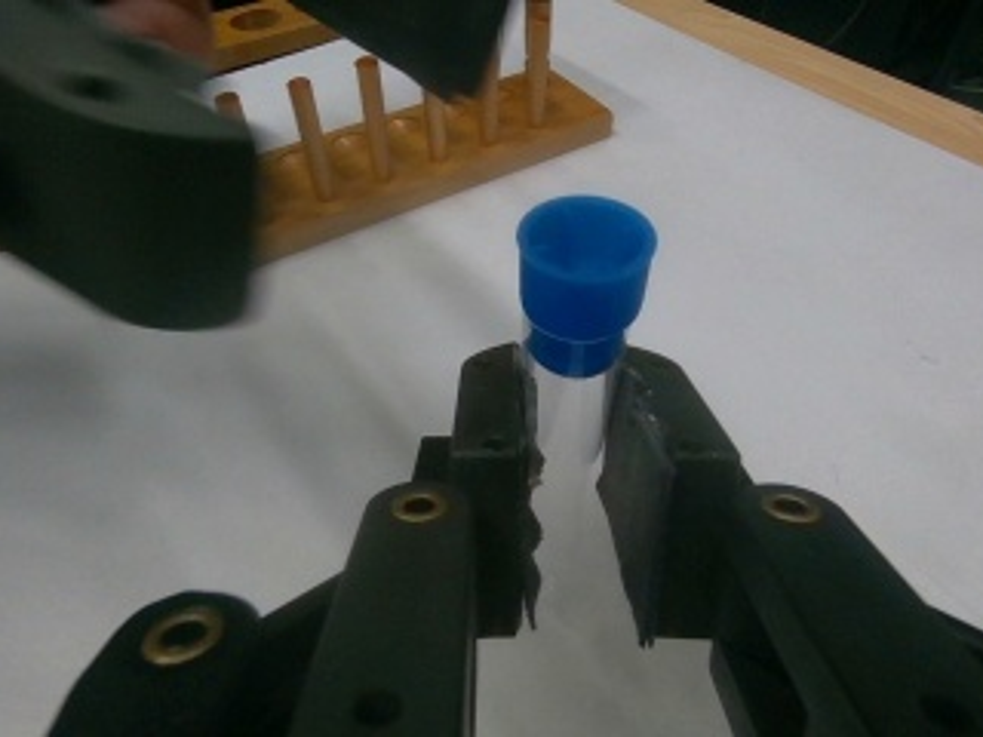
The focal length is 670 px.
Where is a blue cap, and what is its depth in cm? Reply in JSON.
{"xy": [588, 237], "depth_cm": 6.7}
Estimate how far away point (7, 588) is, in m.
0.210
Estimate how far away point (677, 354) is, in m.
0.271
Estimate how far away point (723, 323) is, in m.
0.281
